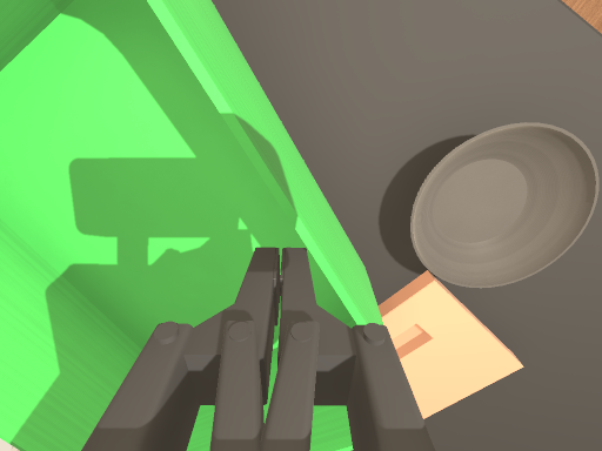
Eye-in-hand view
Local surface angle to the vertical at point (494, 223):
90 deg
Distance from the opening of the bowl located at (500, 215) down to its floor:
18 mm
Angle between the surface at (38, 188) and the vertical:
90 deg
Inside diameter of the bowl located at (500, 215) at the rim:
84 mm
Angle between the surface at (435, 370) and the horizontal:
0 deg
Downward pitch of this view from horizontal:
66 deg
